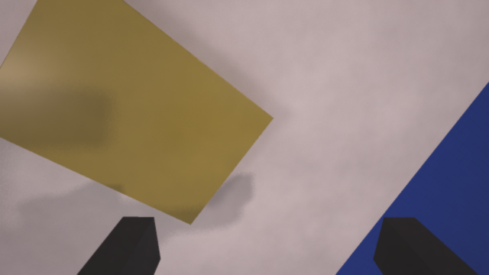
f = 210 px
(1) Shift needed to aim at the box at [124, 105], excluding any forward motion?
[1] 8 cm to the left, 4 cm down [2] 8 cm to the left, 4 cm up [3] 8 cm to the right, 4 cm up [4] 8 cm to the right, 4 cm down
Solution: 2
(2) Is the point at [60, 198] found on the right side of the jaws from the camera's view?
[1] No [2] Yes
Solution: 1
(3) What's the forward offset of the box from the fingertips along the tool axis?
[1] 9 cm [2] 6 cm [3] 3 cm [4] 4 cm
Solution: 2
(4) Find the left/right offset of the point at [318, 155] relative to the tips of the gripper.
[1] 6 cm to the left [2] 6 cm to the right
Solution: 2
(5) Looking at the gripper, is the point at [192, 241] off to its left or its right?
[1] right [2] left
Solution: 2
